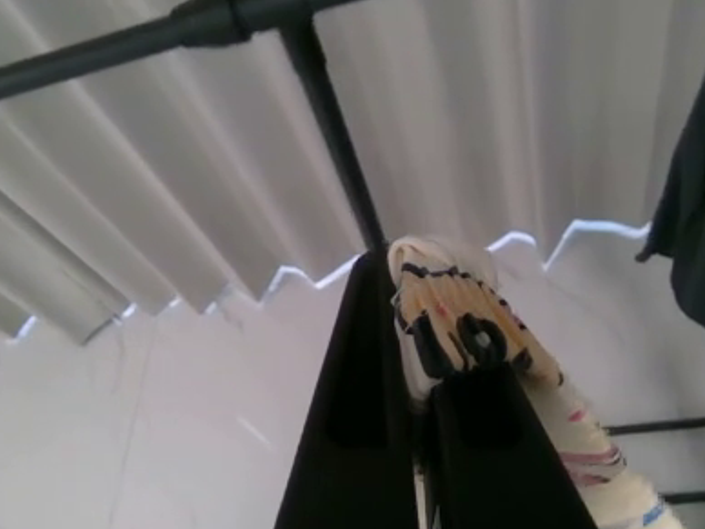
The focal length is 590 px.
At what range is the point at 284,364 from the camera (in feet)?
4.964

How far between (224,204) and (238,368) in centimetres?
44.4

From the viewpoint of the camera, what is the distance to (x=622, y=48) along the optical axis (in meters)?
1.047

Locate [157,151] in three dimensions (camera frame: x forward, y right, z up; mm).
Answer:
(1219, -404, 233)

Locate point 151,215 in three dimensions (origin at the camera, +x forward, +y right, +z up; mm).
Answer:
(1384, -472, 115)

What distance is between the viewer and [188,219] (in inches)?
53.88

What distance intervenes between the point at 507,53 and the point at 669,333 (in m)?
0.712

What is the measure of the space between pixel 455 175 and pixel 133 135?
2.251ft

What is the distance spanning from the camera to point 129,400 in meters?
1.576

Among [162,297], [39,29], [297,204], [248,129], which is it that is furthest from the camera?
[162,297]

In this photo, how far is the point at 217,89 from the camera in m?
1.118

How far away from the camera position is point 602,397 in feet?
4.100

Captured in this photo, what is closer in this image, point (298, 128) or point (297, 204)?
point (298, 128)

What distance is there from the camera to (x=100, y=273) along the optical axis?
1554 millimetres

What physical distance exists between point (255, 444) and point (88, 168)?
73.9 cm

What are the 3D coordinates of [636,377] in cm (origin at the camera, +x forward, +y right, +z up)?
(125.6, 61.2, -24.3)

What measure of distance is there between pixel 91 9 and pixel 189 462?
1022mm

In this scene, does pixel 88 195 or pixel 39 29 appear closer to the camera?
pixel 39 29

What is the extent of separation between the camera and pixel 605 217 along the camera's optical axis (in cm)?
143.8

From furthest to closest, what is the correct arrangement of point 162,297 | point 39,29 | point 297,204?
point 162,297 > point 297,204 > point 39,29

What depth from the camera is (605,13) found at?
0.992 meters

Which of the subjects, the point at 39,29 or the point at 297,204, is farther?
the point at 297,204

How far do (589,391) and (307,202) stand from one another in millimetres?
759
